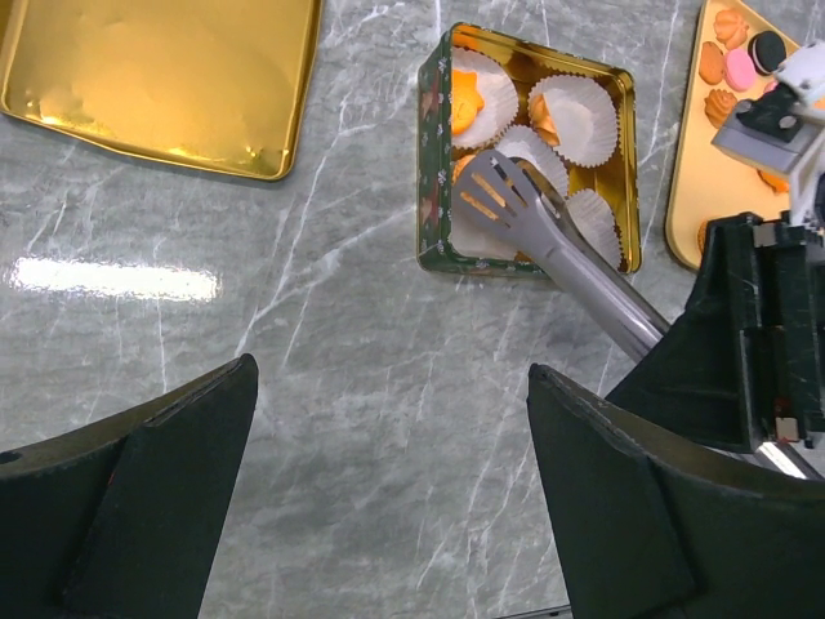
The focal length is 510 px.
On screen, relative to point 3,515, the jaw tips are higher.
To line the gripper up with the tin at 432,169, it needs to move 2 centimetres to the right.
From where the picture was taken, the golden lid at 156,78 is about 32 centimetres away.
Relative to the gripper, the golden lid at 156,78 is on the left.
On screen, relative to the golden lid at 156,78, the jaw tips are lower.
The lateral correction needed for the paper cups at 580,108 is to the right.
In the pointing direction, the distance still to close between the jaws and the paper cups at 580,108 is 33 centimetres.
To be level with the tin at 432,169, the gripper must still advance 23 centimetres.
